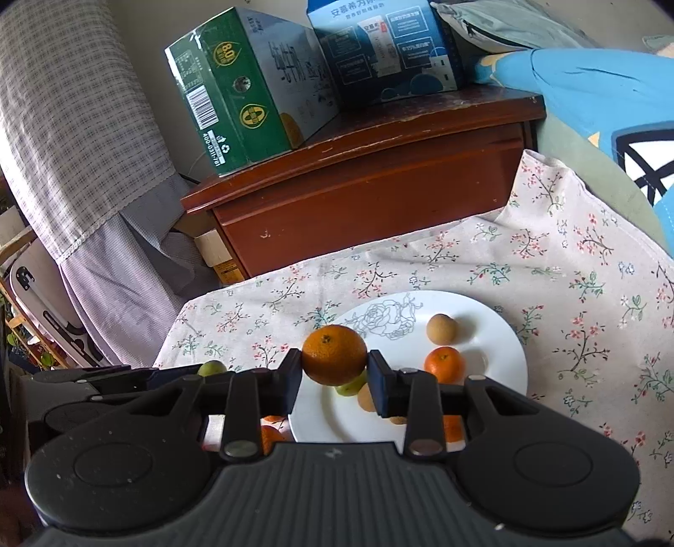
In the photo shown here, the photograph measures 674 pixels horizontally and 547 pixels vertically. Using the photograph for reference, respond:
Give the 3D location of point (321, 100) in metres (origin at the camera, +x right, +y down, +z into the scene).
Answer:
(-0.019, -0.307, 0.465)

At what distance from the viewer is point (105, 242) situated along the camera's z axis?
50.4 centimetres

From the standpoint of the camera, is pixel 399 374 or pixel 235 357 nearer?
pixel 399 374

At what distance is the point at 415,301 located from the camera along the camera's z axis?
1.028 ft

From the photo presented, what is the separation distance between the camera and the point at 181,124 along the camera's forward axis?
0.687 meters

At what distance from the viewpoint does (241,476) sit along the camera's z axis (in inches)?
1.87

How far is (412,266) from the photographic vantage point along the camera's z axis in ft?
1.182

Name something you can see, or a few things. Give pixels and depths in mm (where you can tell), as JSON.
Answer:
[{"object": "wooden nightstand", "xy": [371, 177], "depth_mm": 366}, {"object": "checked curtain", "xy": [76, 139]}, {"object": "green carton", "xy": [236, 101], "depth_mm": 308}]

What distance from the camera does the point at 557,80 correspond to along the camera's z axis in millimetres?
210

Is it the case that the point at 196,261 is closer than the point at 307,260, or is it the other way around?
the point at 307,260

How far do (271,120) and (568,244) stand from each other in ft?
1.204

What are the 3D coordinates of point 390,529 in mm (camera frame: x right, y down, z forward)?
(9, 38, 37)

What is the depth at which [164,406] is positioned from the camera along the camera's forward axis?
7.4 centimetres

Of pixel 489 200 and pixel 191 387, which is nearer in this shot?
pixel 191 387

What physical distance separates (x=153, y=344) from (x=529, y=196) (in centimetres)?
75.4

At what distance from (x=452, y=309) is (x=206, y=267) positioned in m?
0.531

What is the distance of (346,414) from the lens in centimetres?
24.5

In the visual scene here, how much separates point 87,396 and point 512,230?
44.1 centimetres
